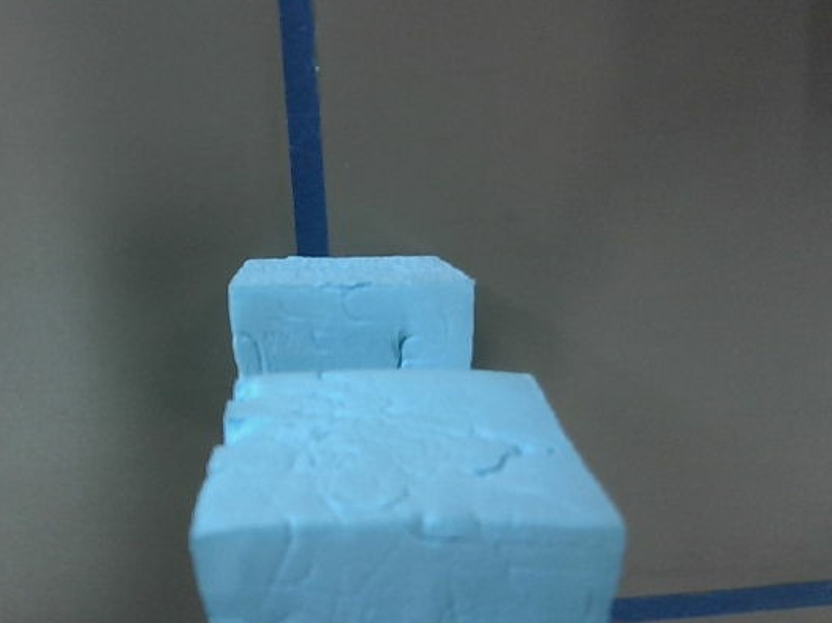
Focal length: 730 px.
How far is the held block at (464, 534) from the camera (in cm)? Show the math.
Physical size ≈ 6.2 cm
Edges: (192, 534), (624, 534)
Size in pixels = 624 − 192 = 432 px
Distance from the camera = focal length × physical size ÷ size in pixels = 730 × 6.2 ÷ 432 = 10.5 cm
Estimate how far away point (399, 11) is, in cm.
21.4
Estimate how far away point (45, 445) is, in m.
0.238
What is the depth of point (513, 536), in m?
0.105
